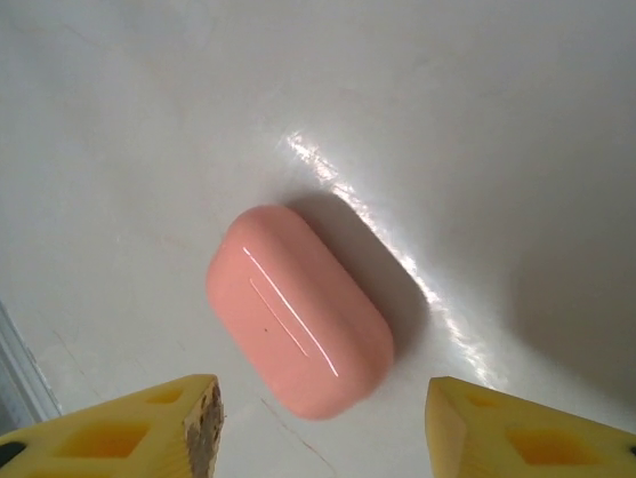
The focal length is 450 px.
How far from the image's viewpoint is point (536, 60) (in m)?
0.084

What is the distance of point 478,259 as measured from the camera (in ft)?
0.333

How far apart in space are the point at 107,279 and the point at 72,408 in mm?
146

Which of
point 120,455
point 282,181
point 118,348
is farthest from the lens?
point 118,348

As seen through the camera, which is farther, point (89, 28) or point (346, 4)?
point (89, 28)

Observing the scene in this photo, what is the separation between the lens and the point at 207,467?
0.086 metres

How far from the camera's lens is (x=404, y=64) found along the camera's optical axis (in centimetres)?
10.0

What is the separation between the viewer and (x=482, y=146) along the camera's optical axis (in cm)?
9.4

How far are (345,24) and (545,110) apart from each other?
0.164 feet

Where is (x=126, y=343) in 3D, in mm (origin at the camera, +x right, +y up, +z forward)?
(-97, -53, 225)

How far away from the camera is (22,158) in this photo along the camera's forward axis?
0.244 meters

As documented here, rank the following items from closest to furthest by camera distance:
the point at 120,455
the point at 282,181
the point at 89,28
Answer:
the point at 120,455, the point at 282,181, the point at 89,28

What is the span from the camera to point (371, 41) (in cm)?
10.3

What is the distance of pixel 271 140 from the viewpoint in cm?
13.0

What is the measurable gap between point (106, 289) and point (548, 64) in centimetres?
21.1

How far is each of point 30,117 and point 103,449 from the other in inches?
8.30

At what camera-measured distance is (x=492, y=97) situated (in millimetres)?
91

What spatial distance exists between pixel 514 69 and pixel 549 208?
2.8 cm

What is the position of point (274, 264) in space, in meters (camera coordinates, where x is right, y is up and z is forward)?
(-0.011, -0.006, 0.113)

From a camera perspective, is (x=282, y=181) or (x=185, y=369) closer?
(x=282, y=181)

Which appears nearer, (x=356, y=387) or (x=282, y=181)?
(x=356, y=387)

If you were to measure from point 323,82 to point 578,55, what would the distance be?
5.7 cm

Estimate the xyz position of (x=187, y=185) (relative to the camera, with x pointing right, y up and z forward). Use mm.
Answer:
(-46, 19, 159)
